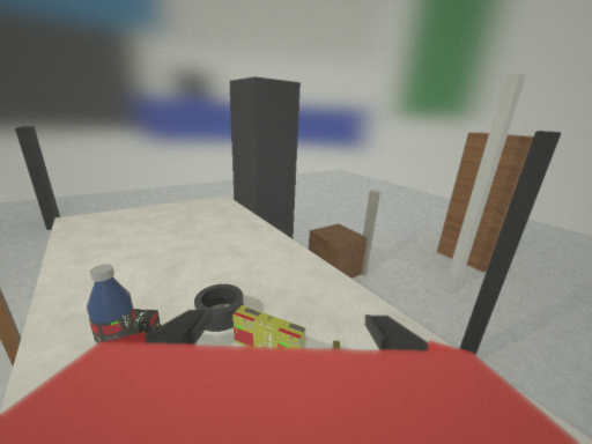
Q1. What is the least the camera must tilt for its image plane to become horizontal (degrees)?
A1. About 68 degrees.

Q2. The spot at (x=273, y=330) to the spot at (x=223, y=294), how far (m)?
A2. About 0.203 meters.

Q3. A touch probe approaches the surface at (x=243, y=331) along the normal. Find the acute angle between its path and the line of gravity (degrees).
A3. About 90 degrees.

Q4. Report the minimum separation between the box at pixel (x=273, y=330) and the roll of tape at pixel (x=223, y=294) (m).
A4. About 0.026 meters.

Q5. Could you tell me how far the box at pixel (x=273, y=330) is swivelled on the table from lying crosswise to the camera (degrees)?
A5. About 23 degrees.

